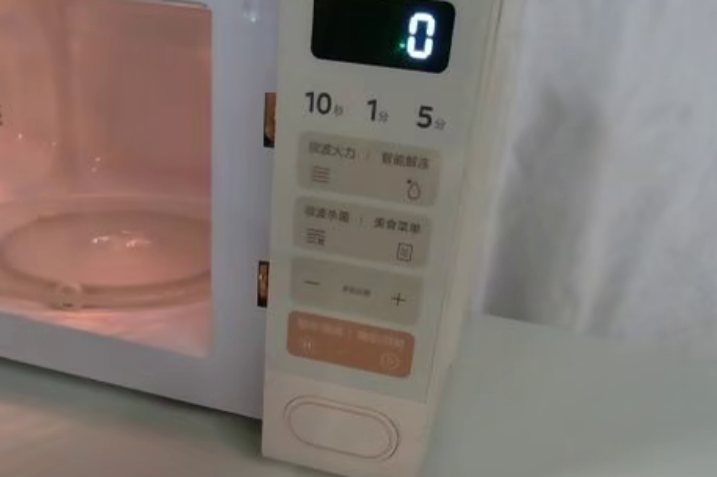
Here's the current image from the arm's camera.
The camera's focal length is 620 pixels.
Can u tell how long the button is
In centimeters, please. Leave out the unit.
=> 5.8
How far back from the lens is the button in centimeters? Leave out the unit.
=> 30.2
